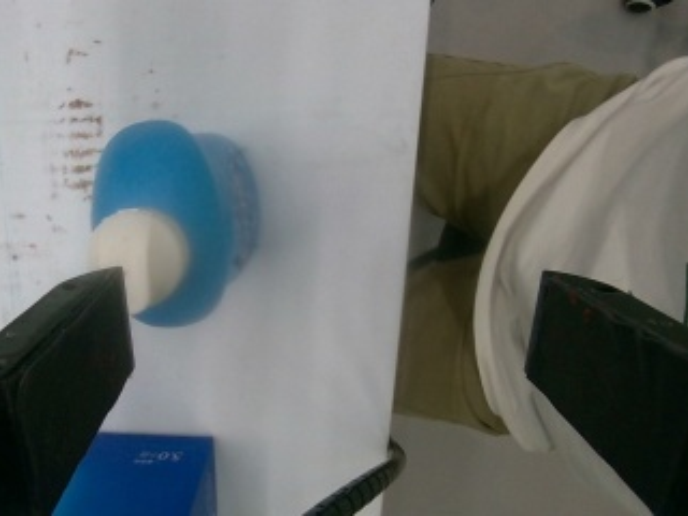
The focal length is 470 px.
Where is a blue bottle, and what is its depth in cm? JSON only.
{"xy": [175, 237], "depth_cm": 15.1}
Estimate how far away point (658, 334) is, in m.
0.068
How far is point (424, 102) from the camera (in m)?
0.438
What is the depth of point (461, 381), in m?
0.448
